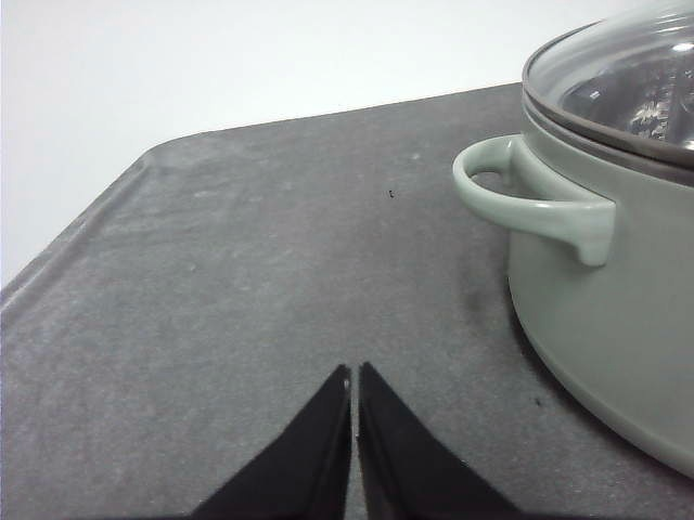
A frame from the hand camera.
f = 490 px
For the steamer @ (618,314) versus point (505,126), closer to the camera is the steamer @ (618,314).
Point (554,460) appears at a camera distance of 8.8in.
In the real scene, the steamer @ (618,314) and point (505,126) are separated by 17.2in, point to point.
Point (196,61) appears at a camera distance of 27.1in.
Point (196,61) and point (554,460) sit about 26.4in from each other.
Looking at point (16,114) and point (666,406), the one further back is point (16,114).
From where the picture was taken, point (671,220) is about 5.8in away.
